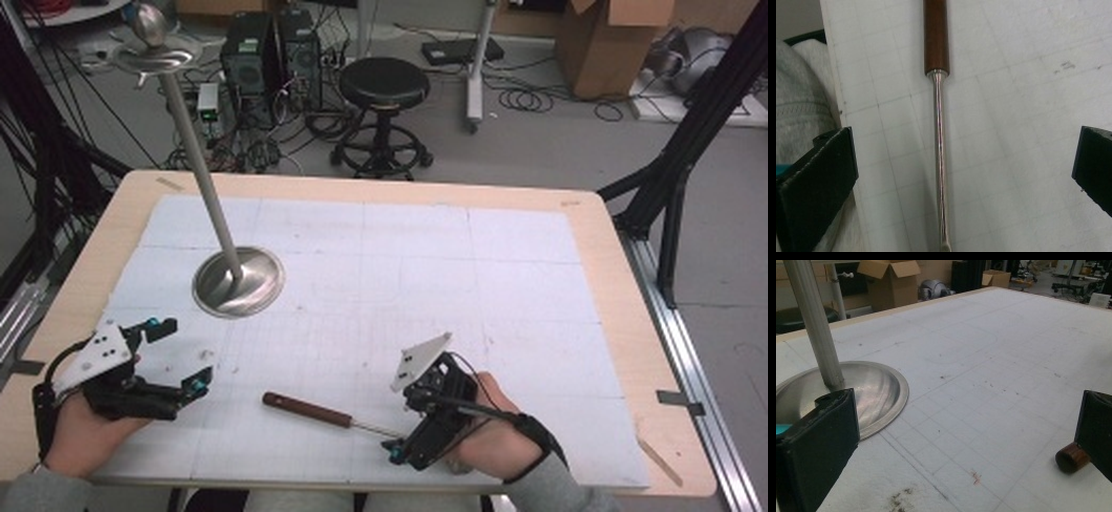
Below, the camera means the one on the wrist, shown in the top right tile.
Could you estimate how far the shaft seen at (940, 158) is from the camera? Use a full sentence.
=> The camera is separated from the shaft seen at (940, 158) by 5.7 inches.
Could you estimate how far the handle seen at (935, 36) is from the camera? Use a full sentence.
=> The camera is separated from the handle seen at (935, 36) by 6.3 inches.
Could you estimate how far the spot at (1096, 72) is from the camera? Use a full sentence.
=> The camera is separated from the spot at (1096, 72) by 6.2 inches.
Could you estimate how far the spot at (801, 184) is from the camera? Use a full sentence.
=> The camera is separated from the spot at (801, 184) by 2.4 inches.
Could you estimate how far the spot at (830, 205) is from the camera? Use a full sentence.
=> The camera is separated from the spot at (830, 205) by 2.9 inches.
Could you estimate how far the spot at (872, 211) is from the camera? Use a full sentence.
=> The camera is separated from the spot at (872, 211) by 5.6 inches.
